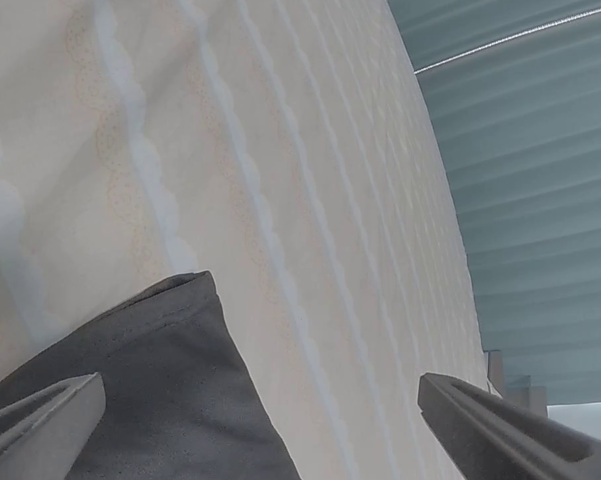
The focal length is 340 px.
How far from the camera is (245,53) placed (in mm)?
248

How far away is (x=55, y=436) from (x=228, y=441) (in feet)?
0.400

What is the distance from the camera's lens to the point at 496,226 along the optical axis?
1319 millimetres

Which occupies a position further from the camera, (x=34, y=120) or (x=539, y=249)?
(x=539, y=249)

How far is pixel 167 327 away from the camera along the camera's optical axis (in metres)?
0.151

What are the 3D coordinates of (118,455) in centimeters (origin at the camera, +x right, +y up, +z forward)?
(-7.3, -9.2, 11.9)

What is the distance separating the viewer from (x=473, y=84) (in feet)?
3.749

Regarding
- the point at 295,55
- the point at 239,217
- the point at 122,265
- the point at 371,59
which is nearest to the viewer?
the point at 122,265

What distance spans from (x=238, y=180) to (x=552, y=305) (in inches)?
64.65

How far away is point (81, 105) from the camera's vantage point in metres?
0.132

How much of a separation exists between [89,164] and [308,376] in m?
0.207

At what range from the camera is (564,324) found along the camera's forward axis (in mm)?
1349

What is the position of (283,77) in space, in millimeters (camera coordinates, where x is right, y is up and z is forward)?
(-13, 146, 291)

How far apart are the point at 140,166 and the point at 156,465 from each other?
14.3cm

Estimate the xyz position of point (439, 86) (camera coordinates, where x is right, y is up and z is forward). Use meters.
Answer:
(0.539, 0.571, 1.201)

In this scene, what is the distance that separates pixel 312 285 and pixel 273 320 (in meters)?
0.057

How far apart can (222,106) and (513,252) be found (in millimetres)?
1466

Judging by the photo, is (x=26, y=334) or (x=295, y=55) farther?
(x=295, y=55)

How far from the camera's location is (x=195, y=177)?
188 millimetres

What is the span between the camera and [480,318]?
1516 millimetres

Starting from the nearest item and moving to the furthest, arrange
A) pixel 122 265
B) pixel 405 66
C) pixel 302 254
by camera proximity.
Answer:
pixel 122 265, pixel 302 254, pixel 405 66

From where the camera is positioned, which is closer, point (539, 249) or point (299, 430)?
point (299, 430)

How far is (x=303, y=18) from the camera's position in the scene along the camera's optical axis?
0.355 metres
